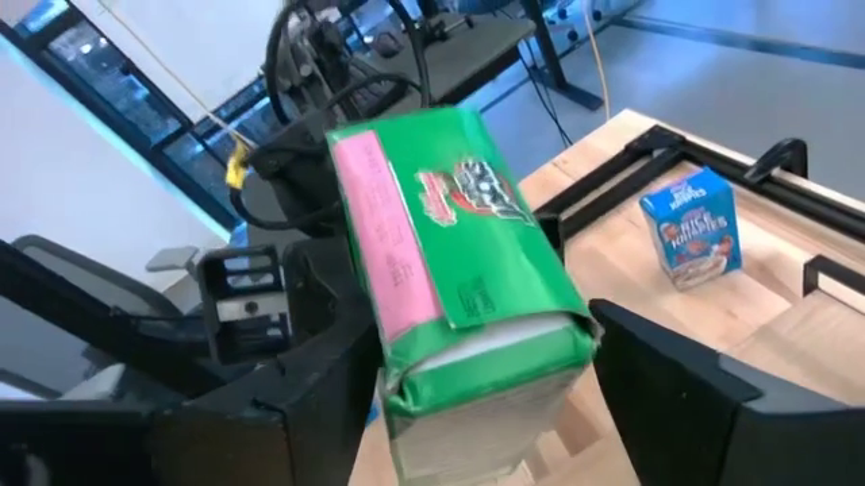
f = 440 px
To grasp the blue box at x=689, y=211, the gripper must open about 3.2 inches.
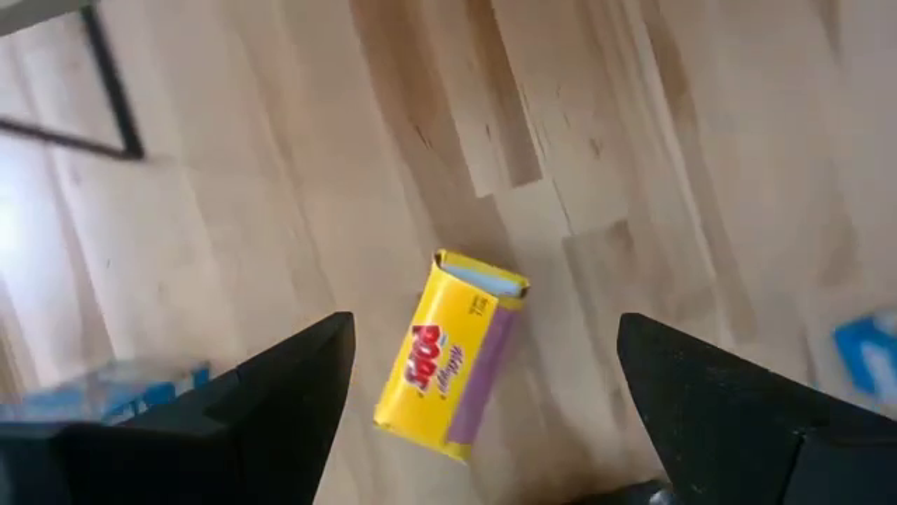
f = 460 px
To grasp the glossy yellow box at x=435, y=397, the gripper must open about 1.5 inches.
